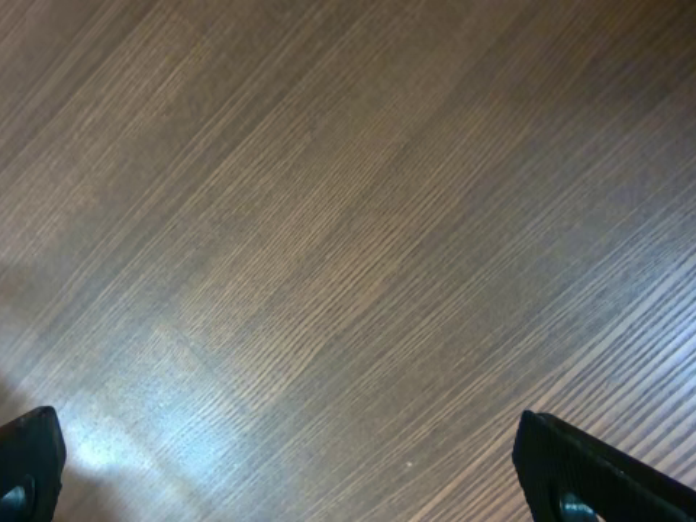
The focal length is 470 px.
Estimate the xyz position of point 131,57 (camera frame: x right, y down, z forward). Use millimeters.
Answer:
(-156, -147, 322)

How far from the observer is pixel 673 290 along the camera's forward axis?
0.304m

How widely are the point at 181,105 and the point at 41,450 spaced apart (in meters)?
0.287

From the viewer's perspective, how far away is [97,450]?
1.092 ft

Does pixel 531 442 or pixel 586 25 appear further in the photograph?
pixel 586 25

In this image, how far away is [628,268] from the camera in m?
0.305

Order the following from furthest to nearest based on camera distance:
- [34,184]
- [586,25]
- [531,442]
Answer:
[34,184] → [586,25] → [531,442]

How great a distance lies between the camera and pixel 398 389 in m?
0.317

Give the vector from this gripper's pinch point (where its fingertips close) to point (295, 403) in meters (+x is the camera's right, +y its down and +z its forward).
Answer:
(-0.027, 0.064, 0.228)

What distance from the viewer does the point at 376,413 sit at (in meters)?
0.318

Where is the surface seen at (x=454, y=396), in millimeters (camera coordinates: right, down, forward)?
(68, 88, 315)

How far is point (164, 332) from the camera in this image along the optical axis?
1.071 ft

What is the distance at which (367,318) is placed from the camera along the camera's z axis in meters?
0.317

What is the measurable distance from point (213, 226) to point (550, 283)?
0.224 metres

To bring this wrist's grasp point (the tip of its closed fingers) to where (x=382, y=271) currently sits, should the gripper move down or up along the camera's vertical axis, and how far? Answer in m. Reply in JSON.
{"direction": "up", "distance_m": 0.027}

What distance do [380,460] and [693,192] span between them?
255mm

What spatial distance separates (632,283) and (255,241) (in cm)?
23.9

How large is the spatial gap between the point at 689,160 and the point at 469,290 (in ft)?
0.491

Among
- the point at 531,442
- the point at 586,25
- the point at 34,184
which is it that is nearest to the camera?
the point at 531,442

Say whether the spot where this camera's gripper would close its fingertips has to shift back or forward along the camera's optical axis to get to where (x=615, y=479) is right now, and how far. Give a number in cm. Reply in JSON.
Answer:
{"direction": "back", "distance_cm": 2.3}

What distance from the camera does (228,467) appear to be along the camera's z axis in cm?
32.6

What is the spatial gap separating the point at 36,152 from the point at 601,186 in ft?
1.281

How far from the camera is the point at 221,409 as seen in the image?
0.326 metres

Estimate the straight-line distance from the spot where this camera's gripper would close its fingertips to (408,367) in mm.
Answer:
230

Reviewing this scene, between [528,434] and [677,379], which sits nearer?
[528,434]

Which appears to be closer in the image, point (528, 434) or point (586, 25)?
point (528, 434)

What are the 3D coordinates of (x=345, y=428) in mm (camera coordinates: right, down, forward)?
(-2, 113, 320)
